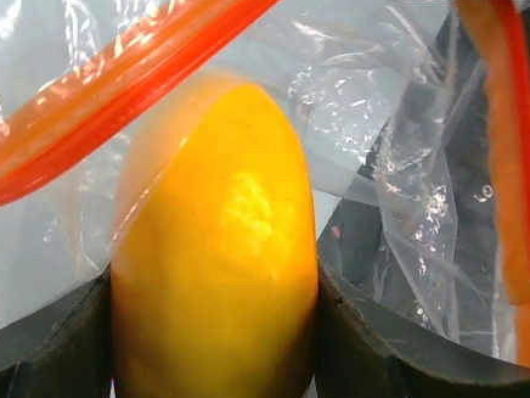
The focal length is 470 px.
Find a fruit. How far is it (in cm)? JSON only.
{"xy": [215, 257], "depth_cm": 9.2}
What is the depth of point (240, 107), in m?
0.108
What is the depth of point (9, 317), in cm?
20.5
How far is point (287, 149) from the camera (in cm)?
10.9
